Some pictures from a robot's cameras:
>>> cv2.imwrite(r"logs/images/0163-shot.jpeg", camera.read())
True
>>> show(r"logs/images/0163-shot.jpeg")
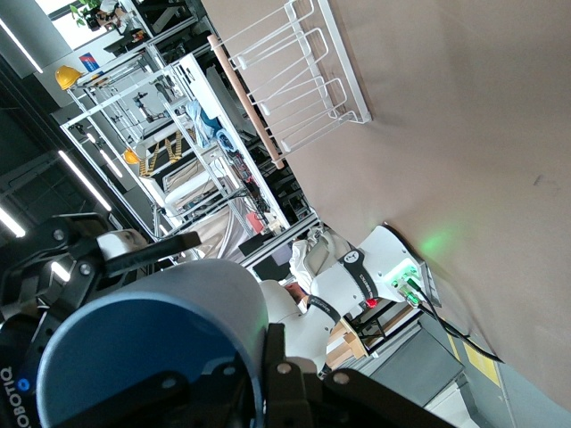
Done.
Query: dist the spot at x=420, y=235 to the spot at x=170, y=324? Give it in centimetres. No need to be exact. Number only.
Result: 67
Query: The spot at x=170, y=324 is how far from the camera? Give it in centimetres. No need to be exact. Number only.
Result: 19
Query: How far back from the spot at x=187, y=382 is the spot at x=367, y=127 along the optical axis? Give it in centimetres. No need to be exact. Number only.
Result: 57
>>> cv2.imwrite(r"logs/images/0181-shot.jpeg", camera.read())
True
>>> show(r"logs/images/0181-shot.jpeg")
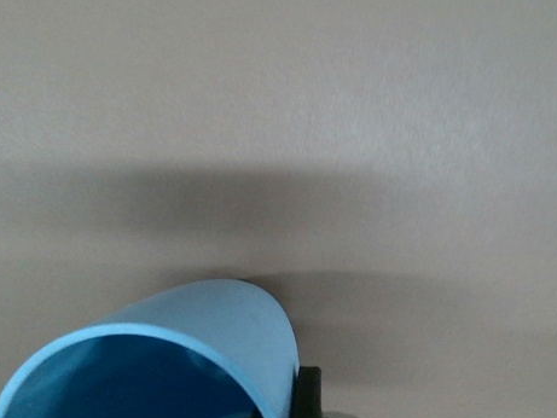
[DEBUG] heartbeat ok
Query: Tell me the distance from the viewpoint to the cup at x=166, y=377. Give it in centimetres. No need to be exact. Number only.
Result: 20
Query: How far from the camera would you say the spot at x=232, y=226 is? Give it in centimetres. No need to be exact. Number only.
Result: 22
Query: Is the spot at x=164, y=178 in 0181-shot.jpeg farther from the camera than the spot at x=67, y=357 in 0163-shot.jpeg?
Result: Yep.
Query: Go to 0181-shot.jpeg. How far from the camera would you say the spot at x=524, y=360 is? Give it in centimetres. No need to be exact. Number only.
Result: 21
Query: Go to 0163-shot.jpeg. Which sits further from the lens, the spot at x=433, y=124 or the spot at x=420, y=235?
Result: spot at x=420, y=235
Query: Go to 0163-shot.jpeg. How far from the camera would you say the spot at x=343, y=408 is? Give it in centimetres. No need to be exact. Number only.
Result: 10
